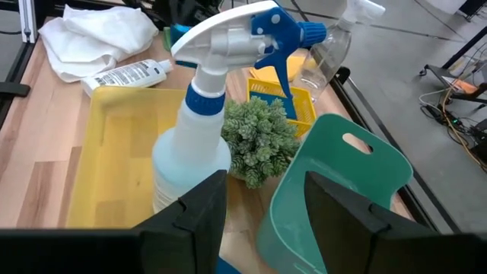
> Which side edge, right or left, would the teal basket at (374,173) leave the frame through if it took the longest horizontal path out?
A) left B) right
A
> Moving the teal basket at (374,173) away from the photo's centre by pushing: which side is the pusher on, left or right?
A) right B) left
B
